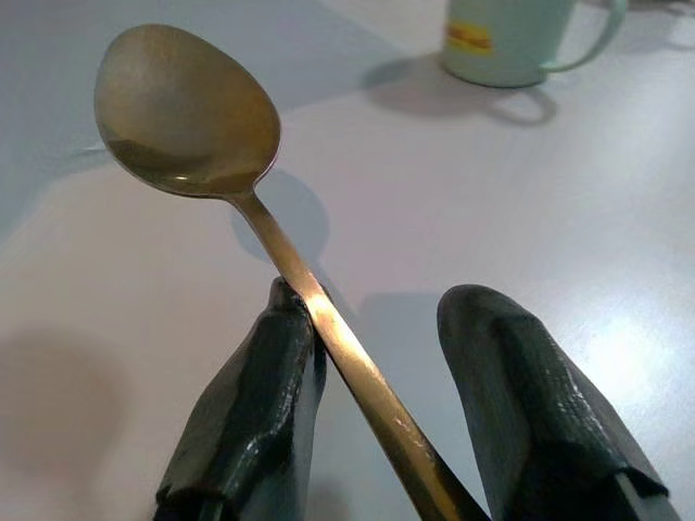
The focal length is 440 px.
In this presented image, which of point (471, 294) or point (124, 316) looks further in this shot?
point (124, 316)

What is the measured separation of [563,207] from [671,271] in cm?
4.8

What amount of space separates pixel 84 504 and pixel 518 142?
0.233m

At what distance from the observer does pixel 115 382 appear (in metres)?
0.143

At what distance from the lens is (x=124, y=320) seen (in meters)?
0.159

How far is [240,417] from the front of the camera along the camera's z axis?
0.062 metres

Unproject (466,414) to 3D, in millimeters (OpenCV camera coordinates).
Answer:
(22, 30, 85)

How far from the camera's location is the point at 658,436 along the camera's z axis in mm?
128

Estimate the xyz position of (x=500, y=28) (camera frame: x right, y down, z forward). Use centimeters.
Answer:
(8.1, -12.8, 24.0)

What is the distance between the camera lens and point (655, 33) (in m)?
0.322

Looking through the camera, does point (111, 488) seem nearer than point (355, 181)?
Yes

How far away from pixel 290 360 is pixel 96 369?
109mm

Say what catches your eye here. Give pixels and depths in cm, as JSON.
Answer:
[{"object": "brass-coloured spoon", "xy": [260, 229], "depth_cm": 11.9}]

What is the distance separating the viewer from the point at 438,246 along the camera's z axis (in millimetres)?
180

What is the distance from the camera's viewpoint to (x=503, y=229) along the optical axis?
186mm

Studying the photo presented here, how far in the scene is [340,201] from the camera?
0.652 ft

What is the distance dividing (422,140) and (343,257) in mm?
93

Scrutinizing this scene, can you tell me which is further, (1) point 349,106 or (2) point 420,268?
(1) point 349,106
